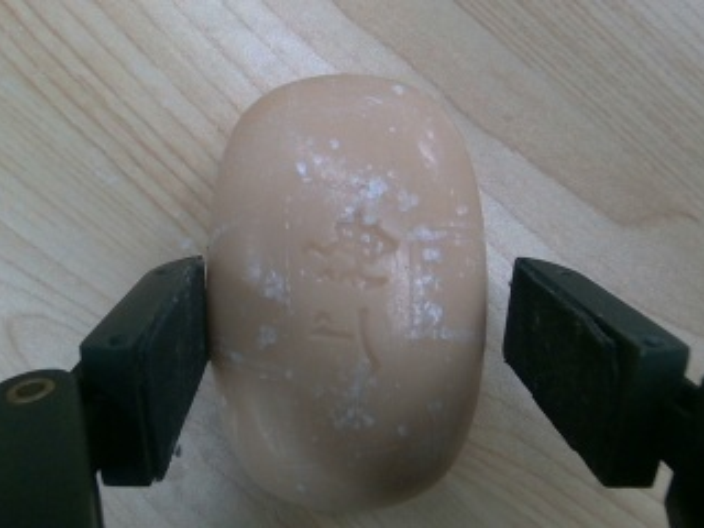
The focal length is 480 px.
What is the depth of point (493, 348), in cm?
11.5
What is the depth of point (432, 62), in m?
0.116
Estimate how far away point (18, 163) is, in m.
0.118
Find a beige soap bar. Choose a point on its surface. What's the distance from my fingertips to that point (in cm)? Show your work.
Where the fingertips would meet: pixel (358, 291), depth: about 11.2 cm
Beige soap bar: pixel (348, 258), depth: about 7.6 cm
Forward = object depth - fingertip depth = 7.6 - 11.2 = -3.6 cm
Right of the fingertips: about -0.4 cm
Down from the fingertips: about -0.7 cm
Distance = sqrt(forward^2 + right^2 + down^2) = sqrt((-3.6)^2 + (-0.4)^2 + (-0.7)^2) = 3.7 cm
